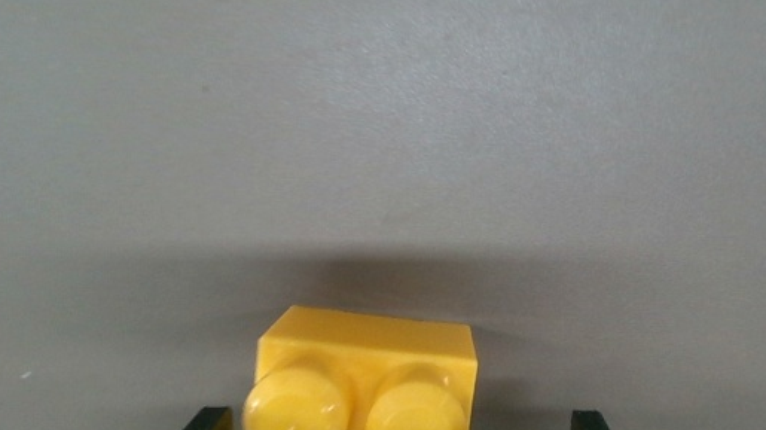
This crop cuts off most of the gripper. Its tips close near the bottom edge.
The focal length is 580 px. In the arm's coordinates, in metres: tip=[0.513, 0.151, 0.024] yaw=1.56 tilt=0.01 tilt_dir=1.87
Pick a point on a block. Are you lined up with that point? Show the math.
Block: at (365, 395)
Going straight down, the gripper lands at: (404, 423)
Gap right in the picture ~ -0.010 m
Gap up in the picture ~ 0.011 m
Picture right, in the arm's axes = (cos(yaw), sin(yaw)) = (cos(1.56), sin(1.56)) = (0.011, 1.000)
Picture up, in the arm's axes = (-sin(yaw), cos(yaw)) = (-1.000, 0.011)
Move = gap right * picture right + gap up * picture up = -0.010 * (0.011, 1.000) + 0.011 * (-1.000, 0.011) = (-0.011, -0.010) m
Target = tip + move = (0.513, 0.151) + (-0.011, -0.010) = (0.502, 0.141) m
Length of the move = sqrt((-0.011)**2 + (-0.010)**2) = 0.015 m
Lined up (within 0.02 m)? 0.015 < 0.02, so yes
